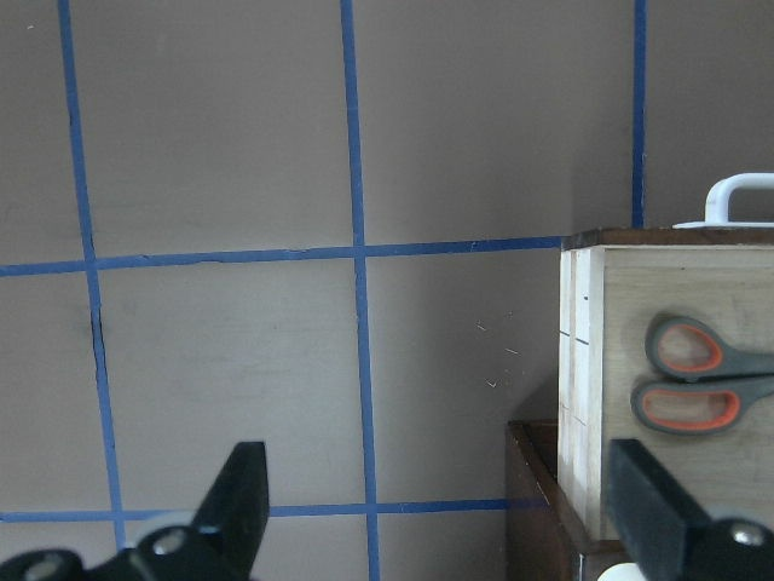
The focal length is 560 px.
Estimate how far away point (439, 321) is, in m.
0.498
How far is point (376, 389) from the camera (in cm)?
50.4
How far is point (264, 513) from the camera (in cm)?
14.3
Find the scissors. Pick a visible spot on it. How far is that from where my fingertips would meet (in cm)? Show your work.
Where the fingertips would meet: at (433, 493), depth ~ 16.0 cm
Scissors: at (723, 380), depth ~ 35.4 cm
Ahead = object depth - fingertip depth = 35.4 - 16.0 = 19.4 cm
Right of the fingertips ~ 19.8 cm
Down from the fingertips ~ -0.1 cm
Total distance = sqrt(ahead**2 + right**2 + down**2) = sqrt(19.4**2 + 19.8**2 + (-0.1)**2) = 27.7 cm
